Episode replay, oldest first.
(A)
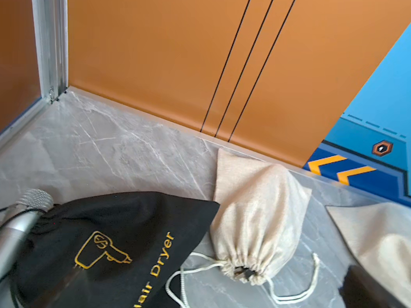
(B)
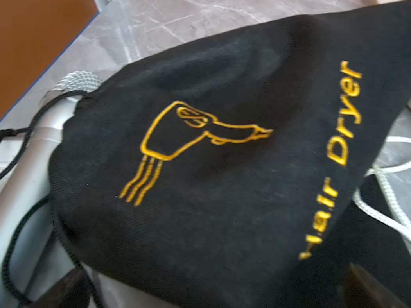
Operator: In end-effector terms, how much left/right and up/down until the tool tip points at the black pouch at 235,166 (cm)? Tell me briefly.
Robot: Go 0.8 centimetres to the right and 2.7 centimetres up.
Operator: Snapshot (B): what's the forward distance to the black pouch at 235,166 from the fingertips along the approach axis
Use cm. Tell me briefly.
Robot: Looks like 2.9 centimetres.
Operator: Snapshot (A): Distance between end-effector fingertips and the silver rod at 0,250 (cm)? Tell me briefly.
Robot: 31.9 centimetres, roughly.
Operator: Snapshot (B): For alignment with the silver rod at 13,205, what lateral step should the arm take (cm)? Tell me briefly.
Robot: Just about 11.2 centimetres to the left.
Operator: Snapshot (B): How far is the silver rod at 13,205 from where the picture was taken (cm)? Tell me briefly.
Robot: 14.4 centimetres.
